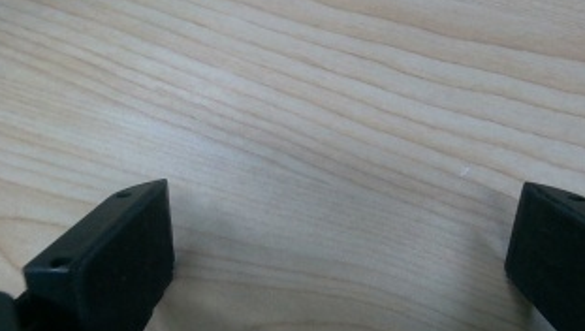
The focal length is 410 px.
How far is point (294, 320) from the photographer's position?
0.10m

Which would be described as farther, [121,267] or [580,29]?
[580,29]

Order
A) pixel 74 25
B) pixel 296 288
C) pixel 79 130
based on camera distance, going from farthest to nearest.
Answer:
pixel 74 25
pixel 79 130
pixel 296 288

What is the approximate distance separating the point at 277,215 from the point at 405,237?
0.112 ft

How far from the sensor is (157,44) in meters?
0.14

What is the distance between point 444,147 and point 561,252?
0.05 meters

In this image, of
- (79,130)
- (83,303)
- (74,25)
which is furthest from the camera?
(74,25)

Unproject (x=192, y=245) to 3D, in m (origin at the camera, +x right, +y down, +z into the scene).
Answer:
(-0.026, 0.021, 0.105)

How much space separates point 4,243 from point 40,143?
3.1cm

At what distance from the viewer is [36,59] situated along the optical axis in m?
0.14

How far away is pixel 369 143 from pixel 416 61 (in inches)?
1.45

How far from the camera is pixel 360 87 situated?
130 millimetres

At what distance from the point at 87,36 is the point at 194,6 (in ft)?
0.12

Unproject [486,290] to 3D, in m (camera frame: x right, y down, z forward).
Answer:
(0.048, 0.031, 0.099)

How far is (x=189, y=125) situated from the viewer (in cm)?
12.4

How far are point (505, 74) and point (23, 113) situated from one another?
0.15 metres

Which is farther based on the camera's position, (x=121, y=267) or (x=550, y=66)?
(x=550, y=66)

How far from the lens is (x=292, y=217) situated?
10.9 centimetres

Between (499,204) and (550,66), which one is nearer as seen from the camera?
(499,204)

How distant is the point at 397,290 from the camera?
0.326 feet

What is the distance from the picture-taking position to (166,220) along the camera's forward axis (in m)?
0.09

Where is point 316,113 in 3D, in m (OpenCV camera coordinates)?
(0.007, -0.016, 0.125)

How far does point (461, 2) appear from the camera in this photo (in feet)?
0.49
